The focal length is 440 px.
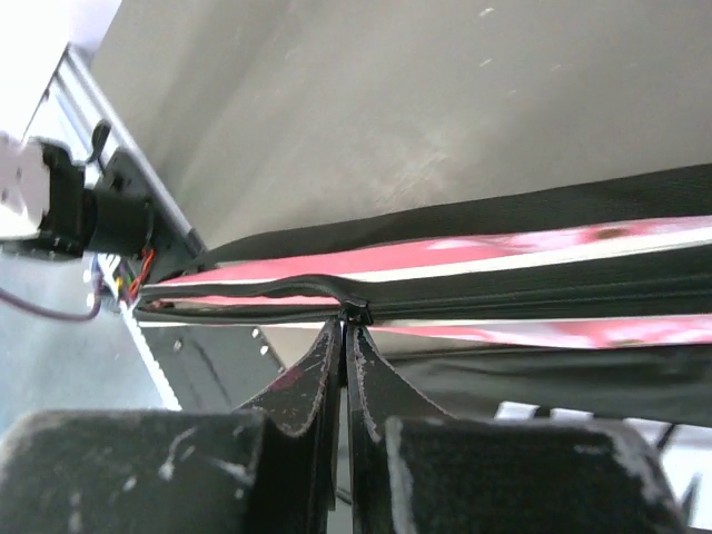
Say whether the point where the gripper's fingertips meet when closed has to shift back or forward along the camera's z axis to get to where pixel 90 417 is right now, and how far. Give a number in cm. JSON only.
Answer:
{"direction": "back", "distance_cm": 11.5}

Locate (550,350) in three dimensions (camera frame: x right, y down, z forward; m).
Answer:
(0.105, 0.043, 0.235)

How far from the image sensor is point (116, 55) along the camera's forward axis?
505mm

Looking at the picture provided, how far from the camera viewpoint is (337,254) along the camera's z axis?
28.7 centimetres

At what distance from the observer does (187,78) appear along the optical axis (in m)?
0.43

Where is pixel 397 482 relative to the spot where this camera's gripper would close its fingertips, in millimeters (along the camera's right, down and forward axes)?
(7, -4, -116)

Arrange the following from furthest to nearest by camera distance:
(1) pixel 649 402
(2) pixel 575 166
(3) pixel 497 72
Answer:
(3) pixel 497 72
(2) pixel 575 166
(1) pixel 649 402

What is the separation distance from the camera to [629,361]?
21.5 cm

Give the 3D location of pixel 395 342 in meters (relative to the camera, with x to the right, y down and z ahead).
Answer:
(0.026, 0.047, 0.289)

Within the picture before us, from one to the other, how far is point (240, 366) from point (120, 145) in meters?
0.30

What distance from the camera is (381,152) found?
31.3cm

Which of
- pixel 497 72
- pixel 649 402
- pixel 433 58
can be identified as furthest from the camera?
pixel 433 58

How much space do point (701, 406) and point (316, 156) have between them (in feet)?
0.93

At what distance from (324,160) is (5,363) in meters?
0.56

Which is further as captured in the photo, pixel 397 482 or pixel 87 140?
pixel 87 140

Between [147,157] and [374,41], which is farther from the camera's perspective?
[147,157]

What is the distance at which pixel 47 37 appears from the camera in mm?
536

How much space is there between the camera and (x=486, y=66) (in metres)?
0.28

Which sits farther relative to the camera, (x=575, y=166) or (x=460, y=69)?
(x=460, y=69)

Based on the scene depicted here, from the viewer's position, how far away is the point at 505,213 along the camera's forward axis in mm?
260

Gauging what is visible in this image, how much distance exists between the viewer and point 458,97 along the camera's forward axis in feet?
0.94

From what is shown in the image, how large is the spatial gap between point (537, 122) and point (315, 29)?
0.661 ft

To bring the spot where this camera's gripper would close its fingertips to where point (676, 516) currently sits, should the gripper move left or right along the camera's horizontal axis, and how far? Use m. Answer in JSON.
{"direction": "right", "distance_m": 0.026}

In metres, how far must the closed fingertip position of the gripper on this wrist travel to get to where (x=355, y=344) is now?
0.03

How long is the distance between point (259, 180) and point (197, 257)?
0.09 metres

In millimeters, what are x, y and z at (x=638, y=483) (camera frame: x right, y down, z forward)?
(20, 15, 31)

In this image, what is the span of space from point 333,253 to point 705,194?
216mm
